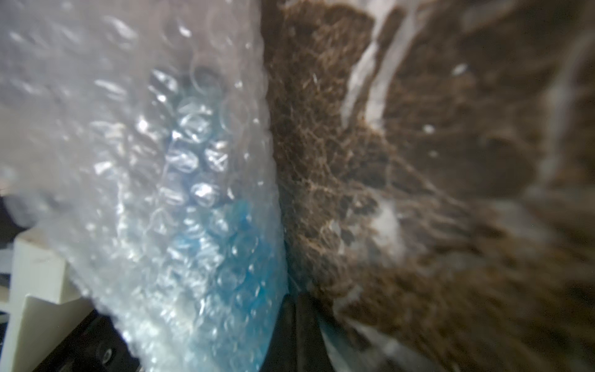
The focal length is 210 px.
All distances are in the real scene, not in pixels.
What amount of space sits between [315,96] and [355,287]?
0.059 m

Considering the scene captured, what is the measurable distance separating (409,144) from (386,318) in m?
0.047

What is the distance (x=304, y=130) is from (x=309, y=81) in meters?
0.015

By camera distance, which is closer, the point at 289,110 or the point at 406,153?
the point at 406,153

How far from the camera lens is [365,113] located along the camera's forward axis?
0.053m

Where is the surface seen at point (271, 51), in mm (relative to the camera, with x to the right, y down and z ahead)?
(-9, -48, 81)

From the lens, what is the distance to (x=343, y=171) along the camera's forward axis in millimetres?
63

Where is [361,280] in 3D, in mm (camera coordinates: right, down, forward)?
(21, 28, 66)

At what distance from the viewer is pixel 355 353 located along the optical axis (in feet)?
0.248

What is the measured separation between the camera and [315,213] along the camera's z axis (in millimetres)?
79

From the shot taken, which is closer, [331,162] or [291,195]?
[331,162]

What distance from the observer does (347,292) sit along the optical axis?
0.073m

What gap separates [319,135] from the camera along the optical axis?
0.069 meters

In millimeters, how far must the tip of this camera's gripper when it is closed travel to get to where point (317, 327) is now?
25

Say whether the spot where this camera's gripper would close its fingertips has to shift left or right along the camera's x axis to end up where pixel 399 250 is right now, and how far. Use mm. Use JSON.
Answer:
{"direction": "right", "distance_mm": 26}

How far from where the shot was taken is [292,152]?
0.084m

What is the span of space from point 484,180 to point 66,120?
96 millimetres

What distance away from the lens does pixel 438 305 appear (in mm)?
47

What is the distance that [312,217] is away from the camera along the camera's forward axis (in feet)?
0.267

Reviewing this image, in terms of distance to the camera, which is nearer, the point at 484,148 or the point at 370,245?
the point at 484,148

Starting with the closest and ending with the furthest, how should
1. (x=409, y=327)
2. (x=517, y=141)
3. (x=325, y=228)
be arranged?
1. (x=517, y=141)
2. (x=409, y=327)
3. (x=325, y=228)

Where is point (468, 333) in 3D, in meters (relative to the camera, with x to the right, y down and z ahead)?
(0.036, 0.029, 0.043)

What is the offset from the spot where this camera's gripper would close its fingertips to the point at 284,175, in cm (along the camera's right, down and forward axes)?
(-0.6, -5.4, -0.2)

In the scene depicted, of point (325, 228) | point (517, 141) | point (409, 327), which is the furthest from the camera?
point (325, 228)
